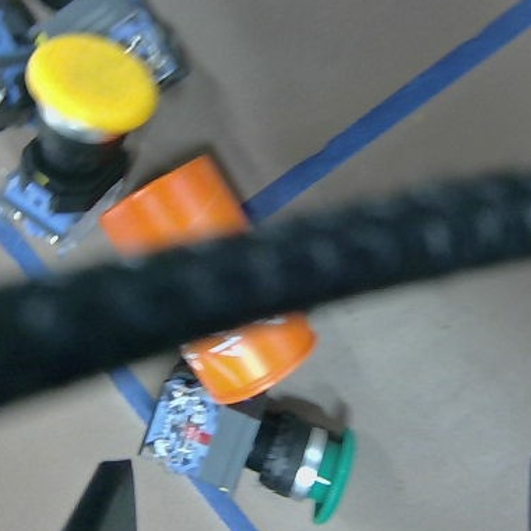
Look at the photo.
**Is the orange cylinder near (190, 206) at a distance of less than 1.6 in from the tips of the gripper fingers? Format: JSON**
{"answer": false}

